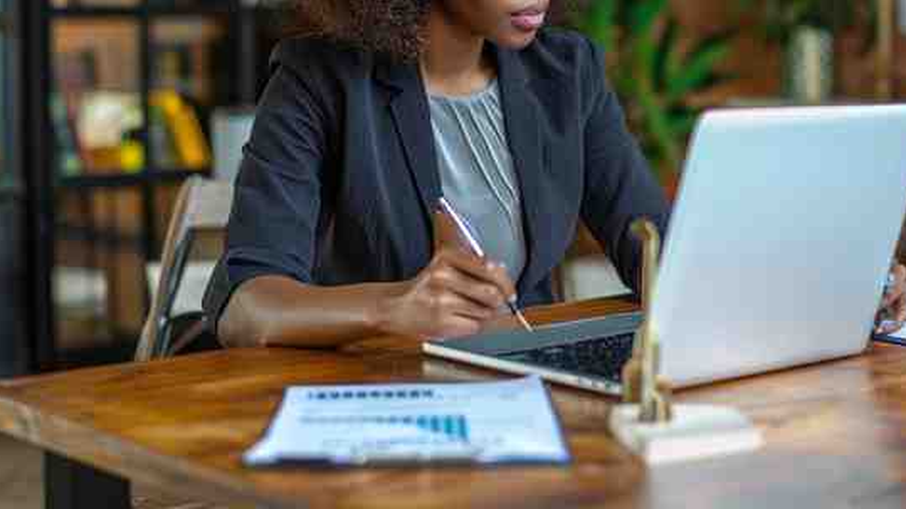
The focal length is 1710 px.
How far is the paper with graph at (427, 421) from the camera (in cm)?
138.7
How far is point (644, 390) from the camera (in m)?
1.358
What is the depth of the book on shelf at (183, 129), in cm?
511.7
